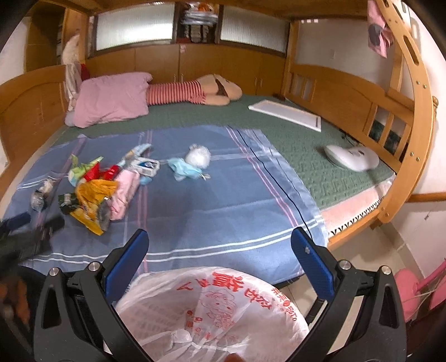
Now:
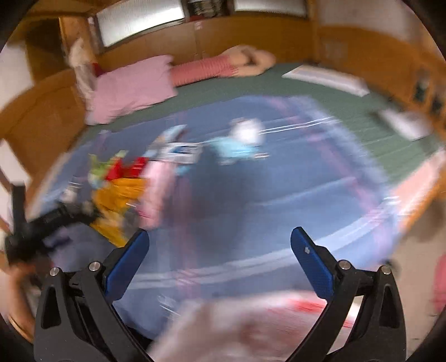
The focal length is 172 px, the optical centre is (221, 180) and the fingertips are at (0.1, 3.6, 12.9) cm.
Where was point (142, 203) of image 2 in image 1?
[113, 200]
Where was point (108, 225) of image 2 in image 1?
[84, 214]
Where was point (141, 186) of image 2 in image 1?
[114, 187]
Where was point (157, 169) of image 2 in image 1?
[125, 176]
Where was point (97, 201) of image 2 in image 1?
[79, 193]
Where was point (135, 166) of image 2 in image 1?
[109, 171]
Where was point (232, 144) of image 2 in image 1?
[186, 165]
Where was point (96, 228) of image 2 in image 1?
[73, 216]
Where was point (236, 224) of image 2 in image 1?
[181, 224]
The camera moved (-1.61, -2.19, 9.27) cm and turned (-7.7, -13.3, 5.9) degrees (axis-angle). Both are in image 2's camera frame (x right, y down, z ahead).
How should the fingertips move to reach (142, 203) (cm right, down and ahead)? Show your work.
Match in image 1: (113, 200)
Lens distortion: too large to triangulate
Depth: about 25.6 cm
Right of the camera: about -12.7 cm
Down from the camera: about 3.8 cm
From the fingertips = (right, down, depth) - fingertips = (-12.7, 3.8, 25.6) - (0.1, 3.6, 12.9) = (-12.8, 0.2, 12.7) cm
Between the fingers? no
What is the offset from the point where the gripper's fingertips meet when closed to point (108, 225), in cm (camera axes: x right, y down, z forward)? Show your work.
Match in image 1: (84, 214)
Lens distortion: too large to triangulate
Depth: about 24.4 cm
Right of the camera: about -19.5 cm
Down from the camera: about 7.8 cm
From the fingertips = (right, down, depth) - fingertips = (-19.5, 7.8, 24.4) - (0.1, 3.6, 12.9) = (-19.6, 4.2, 11.5) cm
Between the fingers? no
